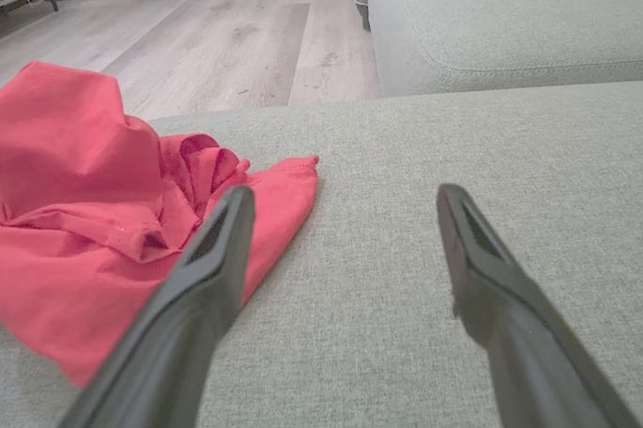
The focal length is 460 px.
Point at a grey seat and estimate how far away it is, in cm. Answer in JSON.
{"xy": [506, 11], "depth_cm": 68.9}
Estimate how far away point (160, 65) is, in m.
1.69
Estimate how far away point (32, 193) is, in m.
0.22
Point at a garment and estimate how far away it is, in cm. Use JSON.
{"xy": [80, 196], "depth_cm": 23.3}
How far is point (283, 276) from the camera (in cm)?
24.6
